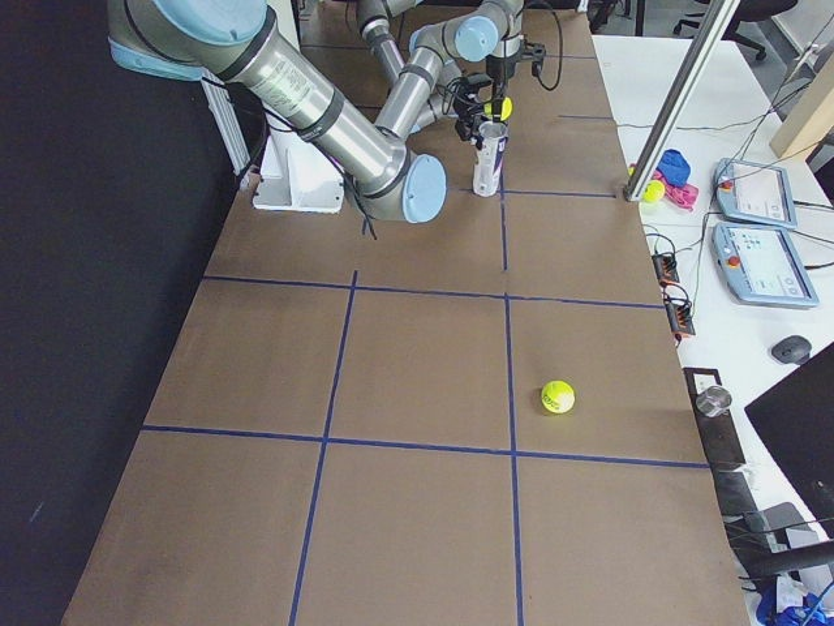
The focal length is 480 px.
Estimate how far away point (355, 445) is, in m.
1.02
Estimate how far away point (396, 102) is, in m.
1.00
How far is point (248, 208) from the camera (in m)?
1.43
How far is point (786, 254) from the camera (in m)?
1.43
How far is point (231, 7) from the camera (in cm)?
55.3
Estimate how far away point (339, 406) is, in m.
1.07
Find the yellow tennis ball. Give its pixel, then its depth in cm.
(558, 395), 101.4 cm
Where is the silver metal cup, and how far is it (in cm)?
(713, 401), 108.8 cm
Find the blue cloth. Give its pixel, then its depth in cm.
(673, 164), 168.1 cm
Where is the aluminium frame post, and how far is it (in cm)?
(705, 48), 105.9 cm
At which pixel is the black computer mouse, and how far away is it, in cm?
(792, 348), 124.5 cm
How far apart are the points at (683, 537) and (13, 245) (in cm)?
127.1
